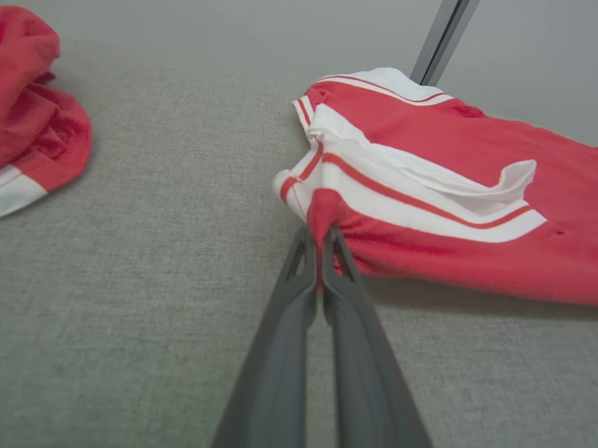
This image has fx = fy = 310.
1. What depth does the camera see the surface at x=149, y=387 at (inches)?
4.4 inches.
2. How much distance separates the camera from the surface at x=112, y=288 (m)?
0.131 meters.
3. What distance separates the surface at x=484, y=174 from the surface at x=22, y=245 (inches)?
10.8 inches.
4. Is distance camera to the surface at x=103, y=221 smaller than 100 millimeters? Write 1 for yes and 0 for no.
0
